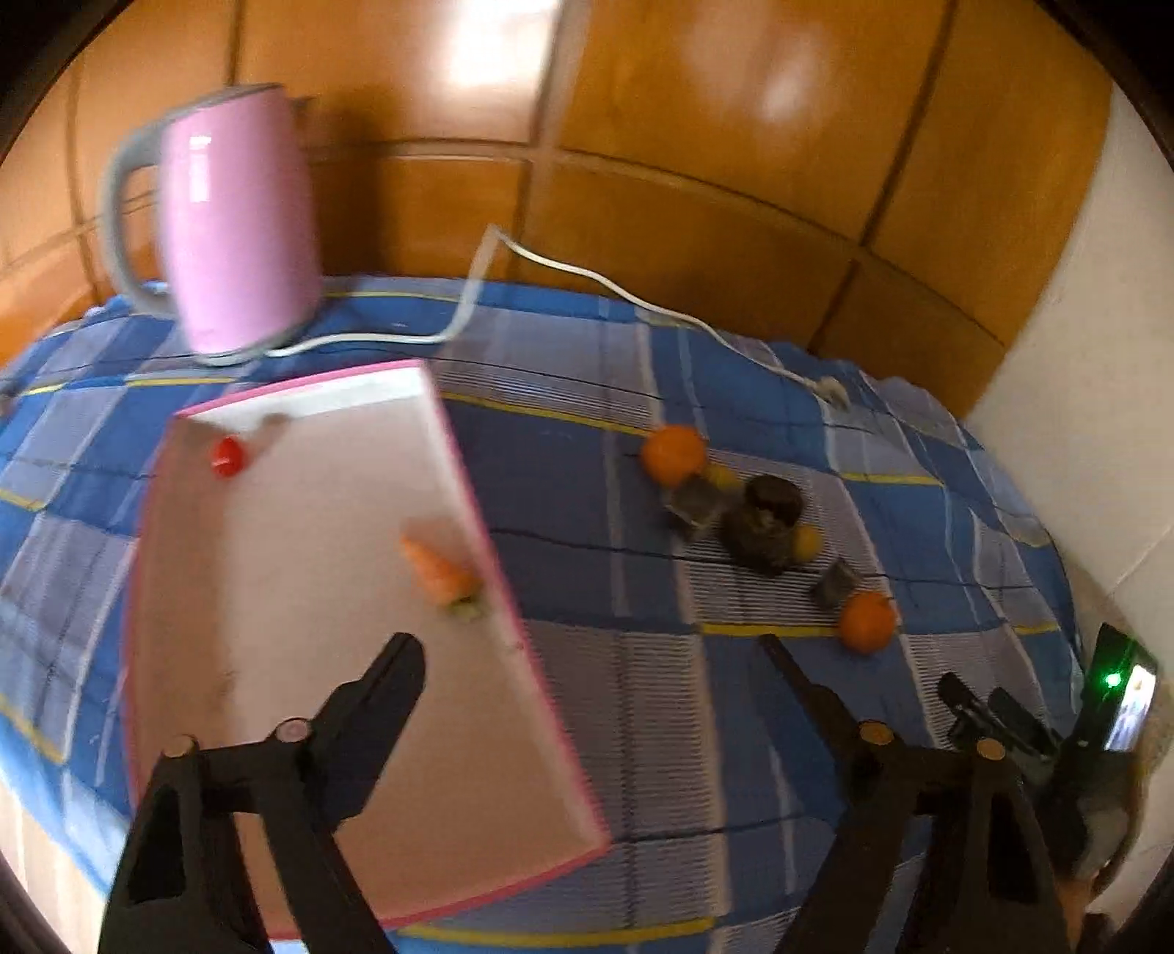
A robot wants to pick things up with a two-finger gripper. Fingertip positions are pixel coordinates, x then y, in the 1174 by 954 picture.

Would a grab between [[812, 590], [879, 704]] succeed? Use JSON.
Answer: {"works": false, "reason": "finger_hits_object"}

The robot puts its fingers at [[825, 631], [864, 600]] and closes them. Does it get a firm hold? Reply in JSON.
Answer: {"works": true}

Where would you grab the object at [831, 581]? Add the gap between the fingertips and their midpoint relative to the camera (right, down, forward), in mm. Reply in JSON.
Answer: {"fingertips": [[813, 561], [878, 671]], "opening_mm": 87, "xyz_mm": [169, 67, 248]}

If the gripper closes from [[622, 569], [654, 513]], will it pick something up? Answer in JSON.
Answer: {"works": false, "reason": "finger_hits_object"}

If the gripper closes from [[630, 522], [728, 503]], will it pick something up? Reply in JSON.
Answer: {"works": true}

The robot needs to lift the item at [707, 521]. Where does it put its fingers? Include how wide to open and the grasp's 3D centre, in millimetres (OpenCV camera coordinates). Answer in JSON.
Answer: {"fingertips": [[650, 495], [723, 539]], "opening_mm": 53, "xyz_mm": [64, 4, 273]}

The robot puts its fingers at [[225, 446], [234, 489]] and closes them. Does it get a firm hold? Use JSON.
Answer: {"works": true}

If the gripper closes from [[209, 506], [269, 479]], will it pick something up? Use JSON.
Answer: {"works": false, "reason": "misses"}

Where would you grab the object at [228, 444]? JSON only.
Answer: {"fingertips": [[205, 479], [260, 451]]}

